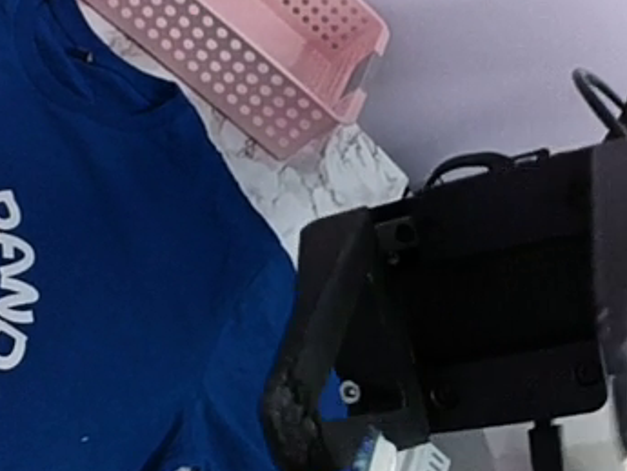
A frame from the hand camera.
Depth to the spot at pixel 426,106, please.
A: 32.9 cm
B: 48.3 cm
C: 71.0 cm
D: 22.4 cm
C: 71.0 cm
Is the spot at pixel 282,424 less than 19 cm from the camera?
A: No
B: Yes
B: Yes
For the log: distance between the spot at pixel 282,424 and the spot at pixel 177,255?
A: 158.8 cm
B: 35.1 cm
C: 74.7 cm
B: 35.1 cm
how far behind the spot at pixel 179,399, depth-wise, is the spot at pixel 179,97?
A: 6.4 cm
B: 9.4 cm
B: 9.4 cm
Relative to the spot at pixel 39,404, how far back does the spot at pixel 222,166 sit?
A: 36.0 cm
B: 75.3 cm
C: 8.2 cm
D: 17.2 cm
D: 17.2 cm
distance camera the spot at pixel 177,255
A: 87.7 cm
B: 44.0 cm
B: 44.0 cm
What is the true 3D distance from the spot at pixel 179,399 to the spot at pixel 39,404?
A: 16.6 cm
B: 9.5 cm
C: 5.5 cm
B: 9.5 cm
